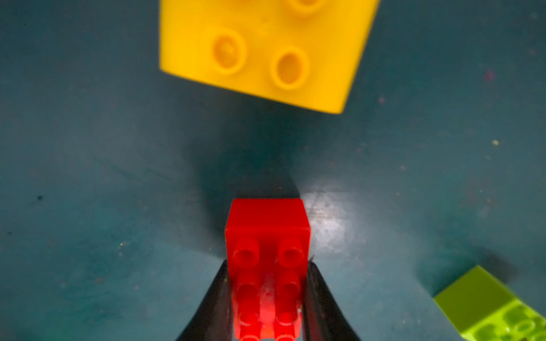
In the left-right direction, the yellow square brick seen at (266, 50) is displaced from the claw by 0.1cm to the left.
Measured sideways from the fingers, the position of the small red brick seen at (267, 224) is 0.1cm to the left.
In the gripper's frame, the small red brick seen at (267, 224) sits relative to its pointing line, up or down, at 3.6cm up.
The z-distance from the camera to the small red brick seen at (267, 224) is 7.4cm.
In my own camera frame, to point at the yellow square brick seen at (266, 50) I have to go up.
